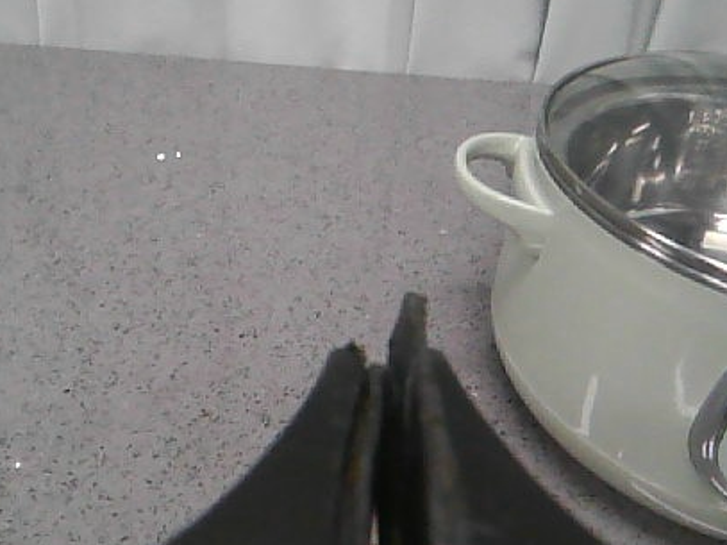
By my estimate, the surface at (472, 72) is 77.2 centimeters from the camera.
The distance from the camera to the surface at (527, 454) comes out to 41.7 centimeters.
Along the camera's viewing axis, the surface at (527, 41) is 75.7 centimeters out.
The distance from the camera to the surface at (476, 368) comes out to 46.3 centimeters.
